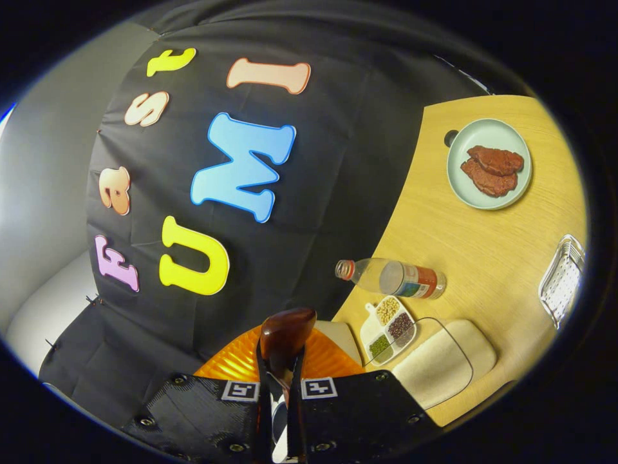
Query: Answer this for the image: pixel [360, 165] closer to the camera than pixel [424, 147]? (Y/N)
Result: N
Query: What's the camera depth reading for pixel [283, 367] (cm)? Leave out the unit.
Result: 8.9
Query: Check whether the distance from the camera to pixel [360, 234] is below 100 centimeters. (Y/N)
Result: Y
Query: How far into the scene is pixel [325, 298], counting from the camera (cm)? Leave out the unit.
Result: 71.5
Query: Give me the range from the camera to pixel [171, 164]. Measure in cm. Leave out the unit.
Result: 56.2
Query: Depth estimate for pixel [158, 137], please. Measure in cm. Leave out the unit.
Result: 52.8
